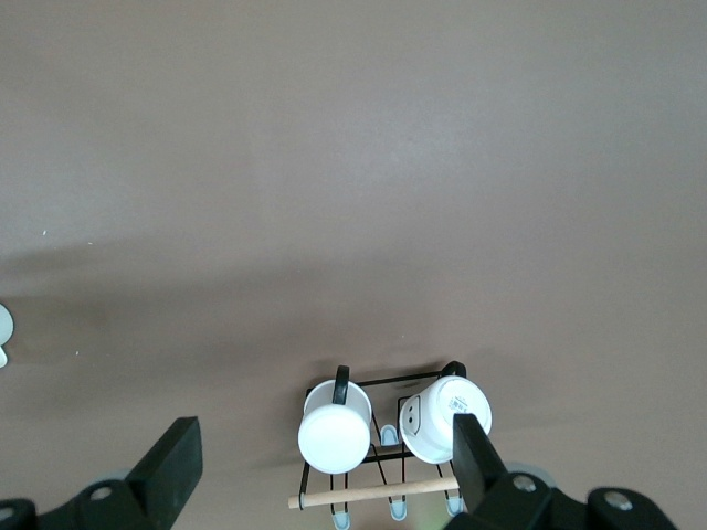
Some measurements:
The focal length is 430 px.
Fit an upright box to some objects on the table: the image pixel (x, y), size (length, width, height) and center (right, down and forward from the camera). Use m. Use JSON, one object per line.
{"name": "white plastic object", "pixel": [333, 438], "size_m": [0.084, 0.083, 0.155], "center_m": [-0.024, 0.194, 0.577]}

